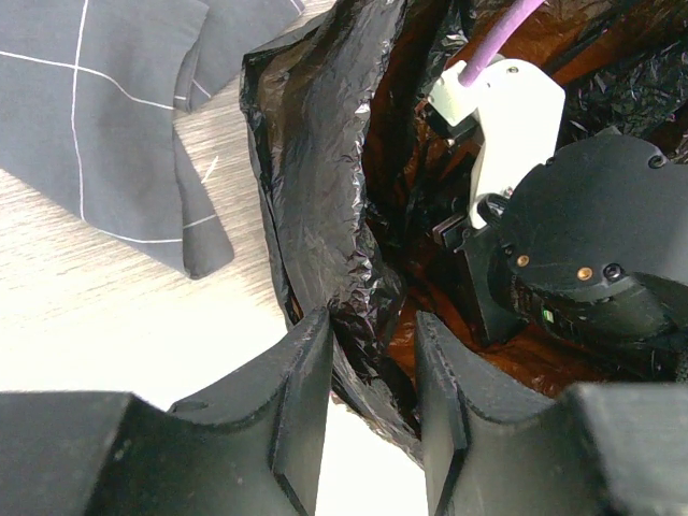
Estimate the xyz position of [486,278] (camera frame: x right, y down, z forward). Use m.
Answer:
(0.078, 0.011, 0.249)

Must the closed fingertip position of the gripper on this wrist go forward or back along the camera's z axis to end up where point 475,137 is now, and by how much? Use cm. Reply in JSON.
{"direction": "forward", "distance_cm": 7.5}

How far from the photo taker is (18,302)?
0.314m

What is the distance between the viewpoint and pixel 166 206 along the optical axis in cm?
31.2

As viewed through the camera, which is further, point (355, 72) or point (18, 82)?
point (18, 82)

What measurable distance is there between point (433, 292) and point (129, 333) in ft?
0.718

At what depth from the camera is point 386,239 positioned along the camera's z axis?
1.056ft

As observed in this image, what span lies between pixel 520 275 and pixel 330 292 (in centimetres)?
6.0

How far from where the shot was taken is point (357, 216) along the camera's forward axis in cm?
12.0

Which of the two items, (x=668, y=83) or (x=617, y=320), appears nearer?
(x=617, y=320)

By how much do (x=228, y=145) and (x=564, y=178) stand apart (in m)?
0.262

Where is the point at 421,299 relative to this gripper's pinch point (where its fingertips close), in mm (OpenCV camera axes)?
(50, 12, 199)

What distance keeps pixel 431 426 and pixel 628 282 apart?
0.072 meters

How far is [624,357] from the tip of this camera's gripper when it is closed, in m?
0.110

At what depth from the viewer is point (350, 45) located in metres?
0.129

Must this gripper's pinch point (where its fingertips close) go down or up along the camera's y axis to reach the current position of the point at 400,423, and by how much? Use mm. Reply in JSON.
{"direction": "down", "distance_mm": 30}

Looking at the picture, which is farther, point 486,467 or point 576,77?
point 576,77

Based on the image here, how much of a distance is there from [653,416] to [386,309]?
0.340ft

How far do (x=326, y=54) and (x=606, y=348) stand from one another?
0.157 m

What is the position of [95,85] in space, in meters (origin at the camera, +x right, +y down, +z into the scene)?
(-0.148, -0.103, 0.289)

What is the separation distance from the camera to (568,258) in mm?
133

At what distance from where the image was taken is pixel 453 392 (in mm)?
79

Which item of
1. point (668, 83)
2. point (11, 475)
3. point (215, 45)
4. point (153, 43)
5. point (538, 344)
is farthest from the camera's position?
point (215, 45)

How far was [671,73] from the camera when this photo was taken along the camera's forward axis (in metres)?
0.203

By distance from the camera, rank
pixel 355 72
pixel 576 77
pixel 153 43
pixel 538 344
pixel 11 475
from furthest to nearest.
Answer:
1. pixel 153 43
2. pixel 538 344
3. pixel 576 77
4. pixel 355 72
5. pixel 11 475

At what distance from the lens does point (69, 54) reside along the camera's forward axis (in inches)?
11.26

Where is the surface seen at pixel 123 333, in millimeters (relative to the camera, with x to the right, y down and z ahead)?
(-153, 53, 334)
